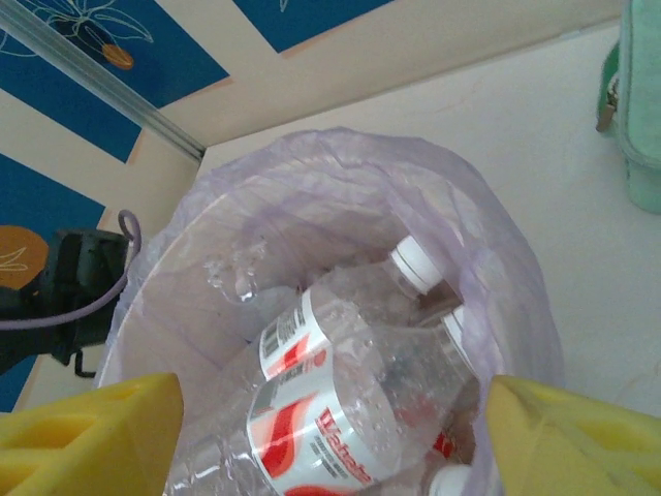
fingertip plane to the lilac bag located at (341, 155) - 15 cm.
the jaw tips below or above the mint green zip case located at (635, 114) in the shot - Below.
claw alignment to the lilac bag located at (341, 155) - Right: 0 cm, up: 2 cm.
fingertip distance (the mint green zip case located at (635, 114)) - 40 cm.
